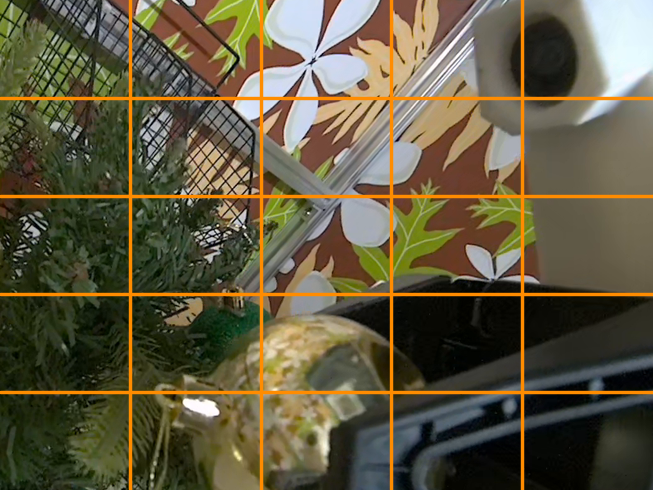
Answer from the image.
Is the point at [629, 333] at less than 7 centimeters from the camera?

No

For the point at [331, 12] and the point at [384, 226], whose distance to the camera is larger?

point at [384, 226]

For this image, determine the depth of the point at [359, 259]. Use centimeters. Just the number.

92.0

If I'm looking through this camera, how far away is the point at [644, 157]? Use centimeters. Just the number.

16.8

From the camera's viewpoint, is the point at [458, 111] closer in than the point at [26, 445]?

No

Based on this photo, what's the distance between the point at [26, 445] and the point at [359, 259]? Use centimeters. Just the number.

75.1

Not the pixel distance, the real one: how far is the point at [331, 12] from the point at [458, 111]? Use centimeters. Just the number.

27.7

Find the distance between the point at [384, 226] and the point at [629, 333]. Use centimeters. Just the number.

78.2

